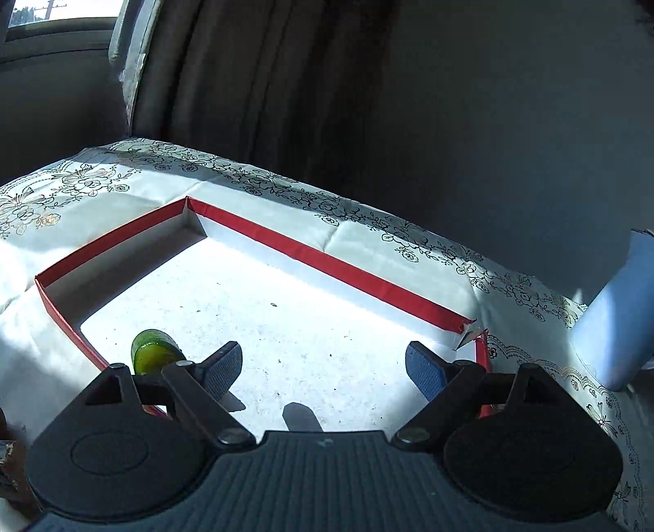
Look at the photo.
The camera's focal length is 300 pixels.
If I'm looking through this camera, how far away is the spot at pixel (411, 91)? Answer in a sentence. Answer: The spot at pixel (411, 91) lies at roughly 967 millimetres from the camera.
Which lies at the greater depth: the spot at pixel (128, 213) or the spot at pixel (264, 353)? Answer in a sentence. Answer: Seen from the camera, of the spot at pixel (128, 213) and the spot at pixel (264, 353) the further one is the spot at pixel (128, 213).
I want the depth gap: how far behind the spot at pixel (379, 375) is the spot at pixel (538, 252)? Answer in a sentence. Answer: The difference in camera distance, the spot at pixel (538, 252) minus the spot at pixel (379, 375), is 746 millimetres.
